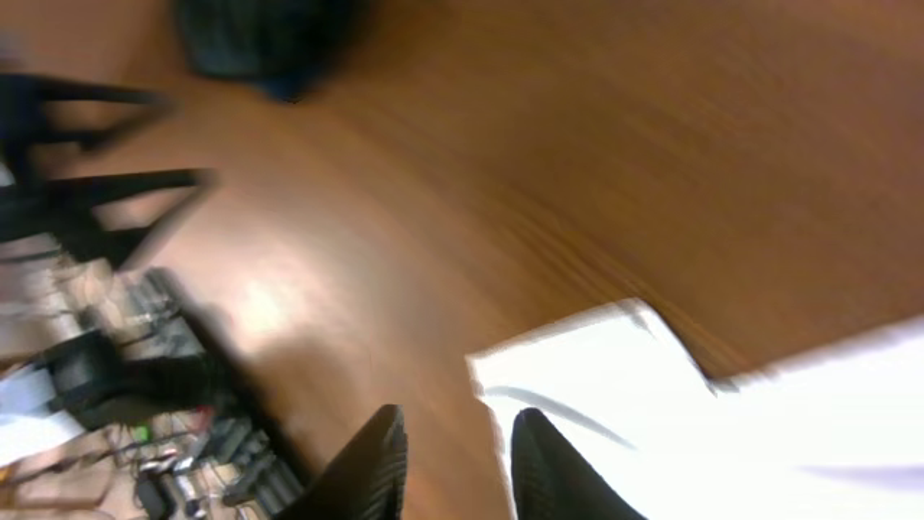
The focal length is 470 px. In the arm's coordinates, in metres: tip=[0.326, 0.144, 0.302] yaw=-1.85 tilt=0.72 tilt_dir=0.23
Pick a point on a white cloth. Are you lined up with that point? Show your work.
White cloth: at (797, 447)
Going straight down, the gripper lands at: (612, 367)
Error right in the image ≈ 0.120 m
Error up in the image ≈ -0.051 m
Image right, in the arm's axes = (cos(yaw), sin(yaw)) = (cos(-1.85), sin(-1.85)) = (-0.276, -0.961)
Image up, in the arm's axes = (-sin(yaw), cos(yaw)) = (0.961, -0.276)
Move = error right * image right + error up * image up = 0.120 * (-0.276, -0.961) + (-0.051) * (0.961, -0.276) = (-0.082, -0.101) m
New position = tip + move = (0.326, 0.144) + (-0.082, -0.101) = (0.244, 0.043) m
Length of the move = sqrt((-0.082)^2 + (-0.101)^2) = 0.130 m
Lined up (within 0.02 m)? 0.130 >= 0.02, so no
